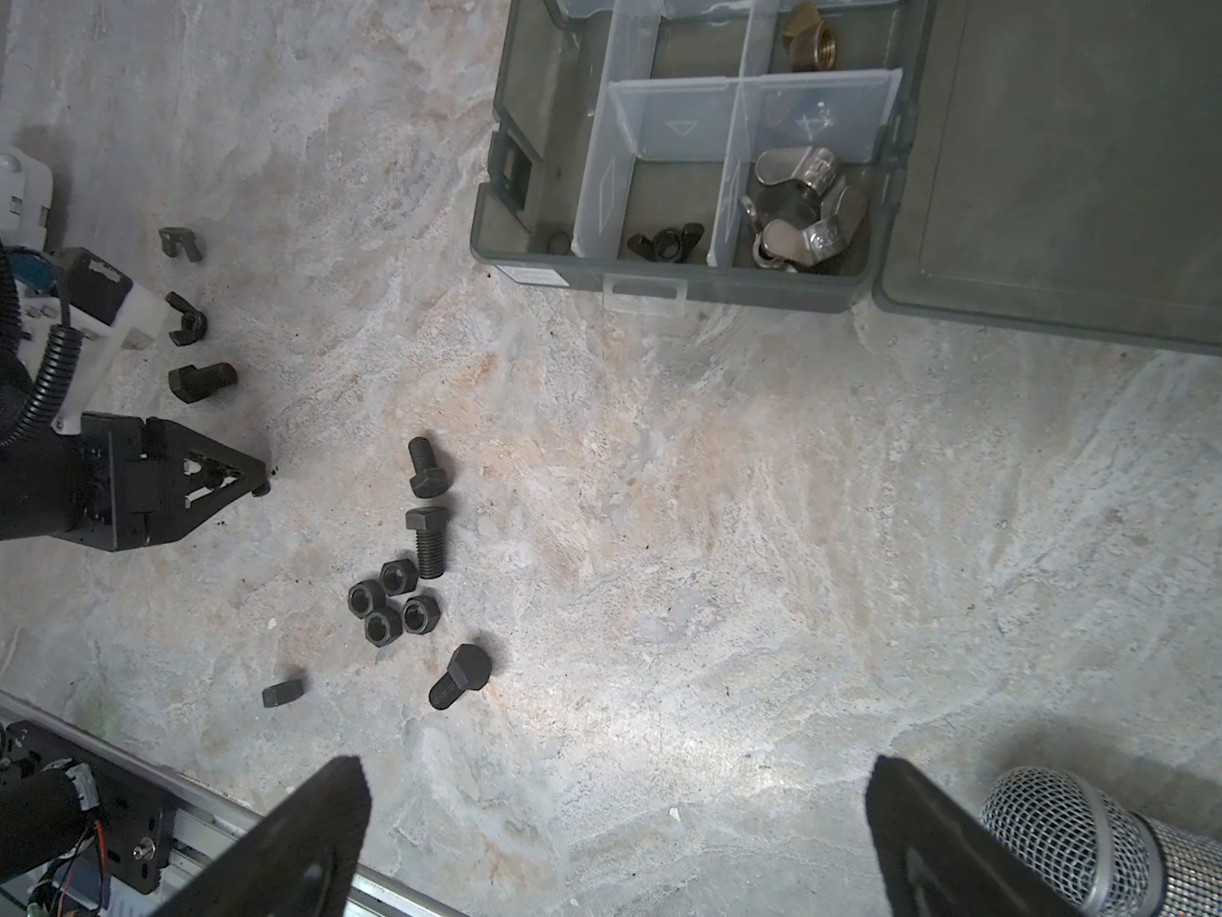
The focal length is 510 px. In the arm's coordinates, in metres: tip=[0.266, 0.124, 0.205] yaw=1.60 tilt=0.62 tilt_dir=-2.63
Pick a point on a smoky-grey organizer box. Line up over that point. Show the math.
Smoky-grey organizer box: pixel (1110, 166)
Going straight down, the gripper lands at: (722, 614)
Offset right in the picture ≈ 0.175 m
Offset up in the picture ≈ 0.195 m
Picture right, in the arm's axes = (cos(yaw), sin(yaw)) = (cos(1.60), sin(1.60)) = (-0.029, 1.000)
Picture up, in the arm's axes = (-sin(yaw), cos(yaw)) = (-1.000, -0.029)
Move = offset right * picture right + offset up * picture up = 0.175 * (-0.029, 1.000) + 0.195 * (-1.000, -0.029) = (-0.200, 0.169) m
Target = tip + move = (0.266, 0.124) + (-0.200, 0.169) = (0.066, 0.293) m
Length of the move = sqrt((-0.200)^2 + 0.169^2) = 0.262 m
Lined up before moving (within 0.02 m)? 0.262 >= 0.02, so no
